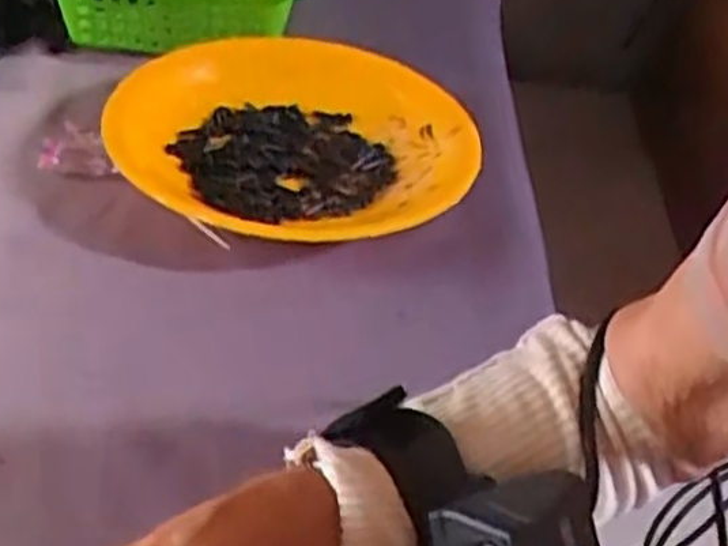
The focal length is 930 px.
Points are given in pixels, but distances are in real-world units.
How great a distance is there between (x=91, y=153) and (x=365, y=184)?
0.186 meters

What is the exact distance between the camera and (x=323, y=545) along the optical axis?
0.294 metres

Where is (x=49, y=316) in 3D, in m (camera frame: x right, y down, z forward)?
(-0.169, 0.023, 0.490)

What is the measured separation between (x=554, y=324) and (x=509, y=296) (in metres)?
0.250

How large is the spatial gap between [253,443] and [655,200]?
1.608 meters

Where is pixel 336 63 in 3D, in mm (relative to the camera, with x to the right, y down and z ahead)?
(-20, -155, 691)

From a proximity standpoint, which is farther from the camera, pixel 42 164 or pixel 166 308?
pixel 42 164

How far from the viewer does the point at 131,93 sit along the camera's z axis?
630 mm

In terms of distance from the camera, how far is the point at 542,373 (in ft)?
1.217

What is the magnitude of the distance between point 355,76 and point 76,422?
345mm

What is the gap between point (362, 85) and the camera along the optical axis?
2.238 ft

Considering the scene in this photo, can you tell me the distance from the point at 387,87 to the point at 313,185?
0.365 feet

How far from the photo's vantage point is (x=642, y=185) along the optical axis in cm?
191.4

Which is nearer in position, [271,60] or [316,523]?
[316,523]

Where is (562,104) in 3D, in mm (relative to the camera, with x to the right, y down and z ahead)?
(376, -321, 1810)

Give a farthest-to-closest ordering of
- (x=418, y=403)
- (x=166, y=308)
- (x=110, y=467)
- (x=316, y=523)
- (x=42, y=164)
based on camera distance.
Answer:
(x=42, y=164) → (x=166, y=308) → (x=110, y=467) → (x=418, y=403) → (x=316, y=523)

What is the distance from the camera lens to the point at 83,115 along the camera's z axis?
0.735m

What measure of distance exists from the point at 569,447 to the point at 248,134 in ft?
1.250

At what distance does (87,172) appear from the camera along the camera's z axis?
612 millimetres

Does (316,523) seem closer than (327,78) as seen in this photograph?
Yes

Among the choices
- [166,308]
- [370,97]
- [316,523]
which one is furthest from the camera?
[370,97]

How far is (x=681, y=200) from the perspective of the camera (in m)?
1.757

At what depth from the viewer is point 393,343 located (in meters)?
0.594
